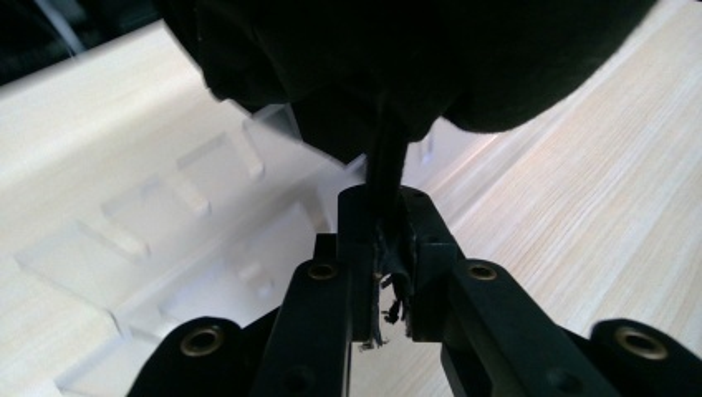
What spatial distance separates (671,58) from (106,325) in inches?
18.57

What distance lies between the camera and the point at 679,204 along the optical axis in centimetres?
22.3

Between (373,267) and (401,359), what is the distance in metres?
0.124

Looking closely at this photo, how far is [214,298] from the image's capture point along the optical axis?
0.211 m

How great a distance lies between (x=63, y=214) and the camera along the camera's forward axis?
259 mm

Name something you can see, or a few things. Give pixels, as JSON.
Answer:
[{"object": "tray", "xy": [149, 222]}]

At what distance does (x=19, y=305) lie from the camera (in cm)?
21.9

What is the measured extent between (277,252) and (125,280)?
0.317 feet

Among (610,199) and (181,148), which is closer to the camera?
(610,199)

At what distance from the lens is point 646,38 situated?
1.073 ft

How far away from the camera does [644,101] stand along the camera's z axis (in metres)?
0.279

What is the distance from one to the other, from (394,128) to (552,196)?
0.650 ft

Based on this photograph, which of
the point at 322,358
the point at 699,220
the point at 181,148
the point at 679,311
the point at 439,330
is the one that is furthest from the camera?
the point at 181,148

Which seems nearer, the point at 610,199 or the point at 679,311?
the point at 679,311

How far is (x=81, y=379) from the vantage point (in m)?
0.191

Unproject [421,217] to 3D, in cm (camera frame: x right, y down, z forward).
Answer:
(1.8, 0.5, 9.1)

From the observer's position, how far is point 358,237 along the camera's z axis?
83 mm

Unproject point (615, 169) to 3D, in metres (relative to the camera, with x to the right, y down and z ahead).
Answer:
(0.180, -0.020, 0.243)
